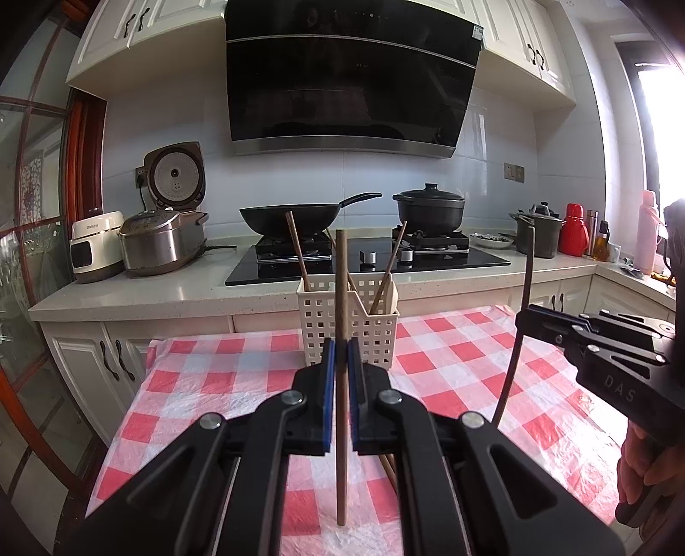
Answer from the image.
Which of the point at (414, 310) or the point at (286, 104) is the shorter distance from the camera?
point at (414, 310)
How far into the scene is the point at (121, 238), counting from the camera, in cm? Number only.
58.2
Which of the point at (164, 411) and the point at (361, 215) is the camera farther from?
point at (361, 215)
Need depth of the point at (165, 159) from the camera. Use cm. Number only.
75.3
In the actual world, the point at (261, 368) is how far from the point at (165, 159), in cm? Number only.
86.6
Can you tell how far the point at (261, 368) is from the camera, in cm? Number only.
42.8
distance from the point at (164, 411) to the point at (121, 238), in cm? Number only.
58.2
